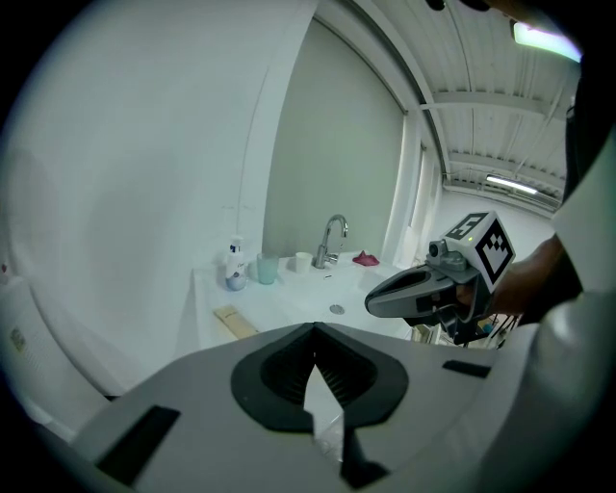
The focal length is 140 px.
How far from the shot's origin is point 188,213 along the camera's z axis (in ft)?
1.16

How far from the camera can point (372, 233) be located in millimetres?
1405

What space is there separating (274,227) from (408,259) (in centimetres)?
250.0

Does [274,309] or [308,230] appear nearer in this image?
[274,309]

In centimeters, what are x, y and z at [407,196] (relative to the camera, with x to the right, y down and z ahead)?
(111.3, -60.5, 145.0)

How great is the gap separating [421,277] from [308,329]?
17.3cm

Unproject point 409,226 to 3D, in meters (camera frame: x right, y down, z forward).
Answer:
(1.738, -0.397, 2.275)

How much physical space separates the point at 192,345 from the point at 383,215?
177.8cm

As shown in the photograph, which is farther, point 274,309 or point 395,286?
point 274,309

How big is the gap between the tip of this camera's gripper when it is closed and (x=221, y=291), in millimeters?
396

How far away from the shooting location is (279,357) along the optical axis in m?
0.06

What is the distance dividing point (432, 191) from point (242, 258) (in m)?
3.76

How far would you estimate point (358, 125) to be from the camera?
2.874ft

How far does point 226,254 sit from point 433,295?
545mm

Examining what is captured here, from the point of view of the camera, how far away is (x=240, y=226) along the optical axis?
468 mm

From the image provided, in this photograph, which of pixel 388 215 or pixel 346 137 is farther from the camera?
pixel 388 215

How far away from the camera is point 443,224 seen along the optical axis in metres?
3.12

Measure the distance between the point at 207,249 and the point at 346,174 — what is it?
94.2 cm

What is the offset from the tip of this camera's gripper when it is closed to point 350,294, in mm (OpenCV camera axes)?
(203, 186, 631)

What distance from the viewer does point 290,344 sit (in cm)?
7.4

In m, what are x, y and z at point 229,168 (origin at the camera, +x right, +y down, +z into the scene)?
(-0.257, -0.253, 0.390)

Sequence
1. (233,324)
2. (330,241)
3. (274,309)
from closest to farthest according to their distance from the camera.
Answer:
(233,324)
(274,309)
(330,241)

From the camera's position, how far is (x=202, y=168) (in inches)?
13.37

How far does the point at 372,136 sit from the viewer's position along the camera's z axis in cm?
101.0

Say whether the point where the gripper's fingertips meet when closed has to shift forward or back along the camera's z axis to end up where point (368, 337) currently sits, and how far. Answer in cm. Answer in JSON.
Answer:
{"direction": "back", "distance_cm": 3.0}

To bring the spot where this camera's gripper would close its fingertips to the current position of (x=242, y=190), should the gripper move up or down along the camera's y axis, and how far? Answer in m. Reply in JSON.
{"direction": "up", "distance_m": 0.249}

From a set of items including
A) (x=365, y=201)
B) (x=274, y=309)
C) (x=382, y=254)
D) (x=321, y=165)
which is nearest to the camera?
(x=274, y=309)
